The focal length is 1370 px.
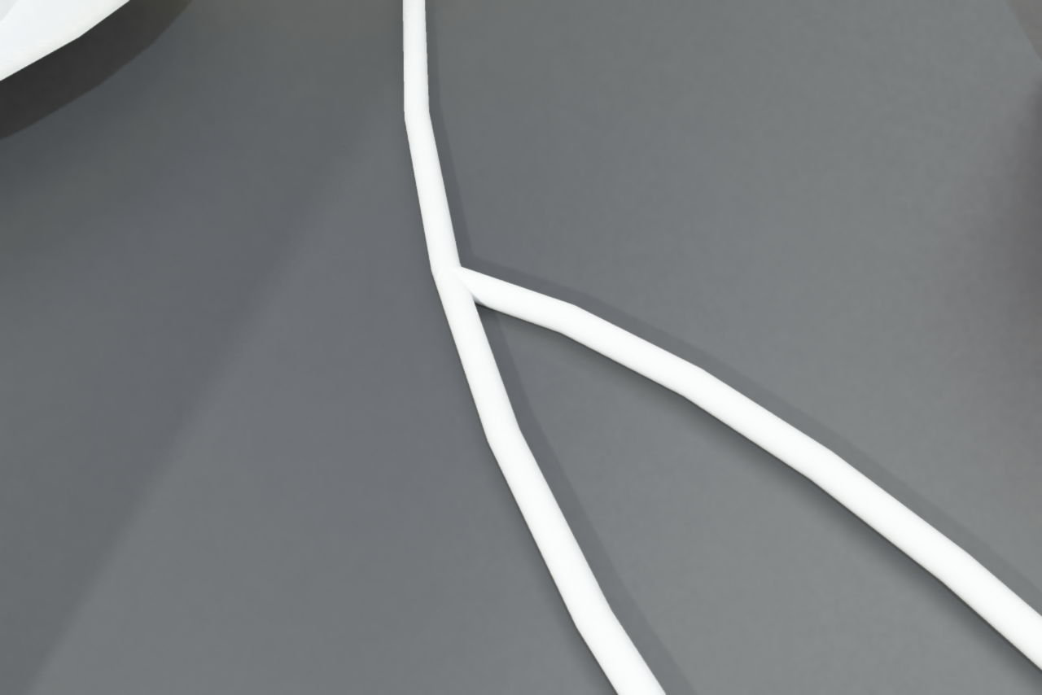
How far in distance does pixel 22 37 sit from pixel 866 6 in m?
0.189

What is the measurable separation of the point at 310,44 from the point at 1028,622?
205 mm

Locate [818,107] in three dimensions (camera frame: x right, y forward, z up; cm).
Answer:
(6.2, 28.5, 5.0)

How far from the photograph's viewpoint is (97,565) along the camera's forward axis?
0.660ft

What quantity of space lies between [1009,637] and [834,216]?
98 millimetres

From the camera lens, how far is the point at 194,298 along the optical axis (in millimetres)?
247

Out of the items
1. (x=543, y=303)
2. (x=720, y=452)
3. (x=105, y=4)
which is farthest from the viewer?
(x=105, y=4)

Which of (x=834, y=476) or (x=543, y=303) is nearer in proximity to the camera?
(x=834, y=476)

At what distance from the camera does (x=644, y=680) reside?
0.579ft

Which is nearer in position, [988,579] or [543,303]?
[988,579]

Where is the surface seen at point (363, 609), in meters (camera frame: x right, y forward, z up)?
(-0.022, 0.193, -0.037)

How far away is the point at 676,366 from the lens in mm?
220

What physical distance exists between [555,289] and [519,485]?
0.170ft

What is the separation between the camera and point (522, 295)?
23.5 cm

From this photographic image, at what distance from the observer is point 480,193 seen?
0.267m

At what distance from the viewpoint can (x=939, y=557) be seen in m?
0.190

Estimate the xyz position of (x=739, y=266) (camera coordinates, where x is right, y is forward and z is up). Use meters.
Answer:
(0.039, 0.247, 0.015)

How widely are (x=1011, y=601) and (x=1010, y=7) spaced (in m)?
0.177

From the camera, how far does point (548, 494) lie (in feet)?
0.662

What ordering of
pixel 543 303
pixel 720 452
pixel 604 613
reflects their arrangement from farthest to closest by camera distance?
pixel 543 303
pixel 720 452
pixel 604 613

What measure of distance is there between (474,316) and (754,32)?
4.66 inches

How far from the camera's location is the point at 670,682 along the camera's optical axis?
182 mm
